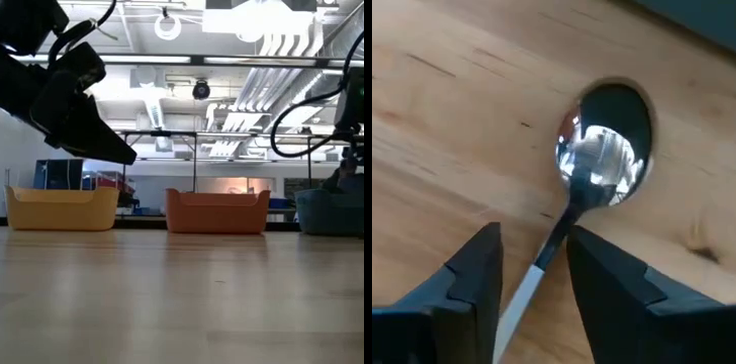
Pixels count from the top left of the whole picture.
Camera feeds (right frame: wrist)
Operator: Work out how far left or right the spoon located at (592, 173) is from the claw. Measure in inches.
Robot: right by 0.5 in
